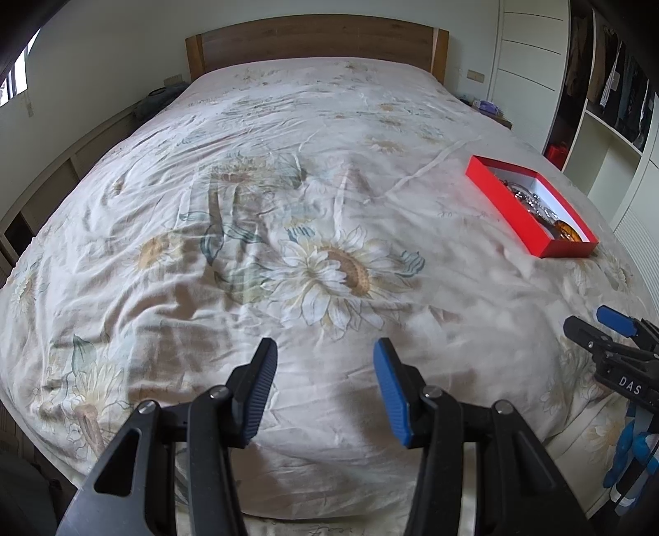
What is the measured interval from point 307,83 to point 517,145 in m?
0.893

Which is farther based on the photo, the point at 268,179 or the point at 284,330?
the point at 268,179

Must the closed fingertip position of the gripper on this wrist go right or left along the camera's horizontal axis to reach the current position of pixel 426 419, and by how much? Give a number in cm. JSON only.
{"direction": "right", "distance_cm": 3.1}

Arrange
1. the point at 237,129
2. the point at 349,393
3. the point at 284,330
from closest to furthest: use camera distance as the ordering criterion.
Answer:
1. the point at 349,393
2. the point at 284,330
3. the point at 237,129

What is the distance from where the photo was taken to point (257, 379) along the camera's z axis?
3.33 inches

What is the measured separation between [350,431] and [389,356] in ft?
0.203

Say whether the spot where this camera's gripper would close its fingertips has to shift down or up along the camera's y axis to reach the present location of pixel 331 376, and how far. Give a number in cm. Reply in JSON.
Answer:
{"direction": "down", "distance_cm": 2.4}

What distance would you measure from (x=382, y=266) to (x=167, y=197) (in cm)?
33.0

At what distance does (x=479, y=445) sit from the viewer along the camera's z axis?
5.4 centimetres

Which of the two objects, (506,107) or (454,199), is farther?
(506,107)

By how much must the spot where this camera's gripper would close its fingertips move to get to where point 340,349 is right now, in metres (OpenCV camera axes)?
(0.009, 0.010, 0.024)

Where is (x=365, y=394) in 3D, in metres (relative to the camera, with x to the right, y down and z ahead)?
(0.023, 0.068, 0.135)

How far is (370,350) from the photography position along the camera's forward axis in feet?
0.510

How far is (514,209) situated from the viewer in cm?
26.3

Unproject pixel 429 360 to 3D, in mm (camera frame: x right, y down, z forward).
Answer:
(73, 58, 162)

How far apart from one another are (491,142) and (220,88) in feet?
4.292

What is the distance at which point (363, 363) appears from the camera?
0.148 m

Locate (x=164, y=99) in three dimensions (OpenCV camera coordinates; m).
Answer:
(-1.107, -1.217, 1.143)

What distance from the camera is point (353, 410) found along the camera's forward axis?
129mm

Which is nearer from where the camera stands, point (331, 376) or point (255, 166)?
point (331, 376)

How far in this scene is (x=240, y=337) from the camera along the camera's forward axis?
0.175 meters

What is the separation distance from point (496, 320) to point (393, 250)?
119 mm

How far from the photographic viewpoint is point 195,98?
0.938m

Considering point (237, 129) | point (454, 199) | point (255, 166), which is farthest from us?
point (237, 129)

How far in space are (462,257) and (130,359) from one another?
31.5 centimetres

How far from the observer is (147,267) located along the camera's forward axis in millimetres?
201

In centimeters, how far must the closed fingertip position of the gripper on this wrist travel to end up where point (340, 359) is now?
2.6
